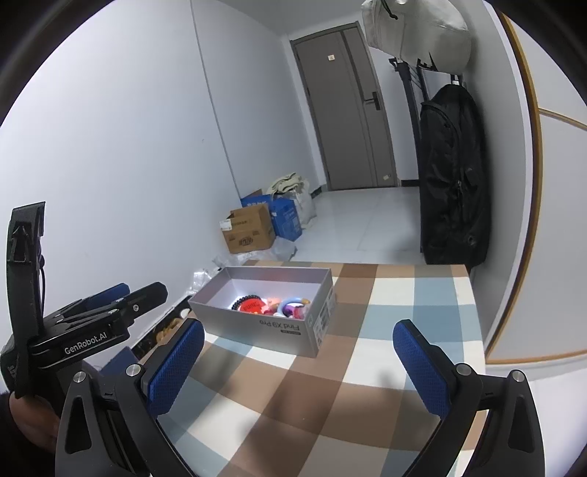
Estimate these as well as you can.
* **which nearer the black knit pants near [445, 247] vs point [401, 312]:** not found
* **distance between point [411, 225] and point [384, 370] (mm):** 1417
* **checkered tabletop position in the image:** [367, 366]
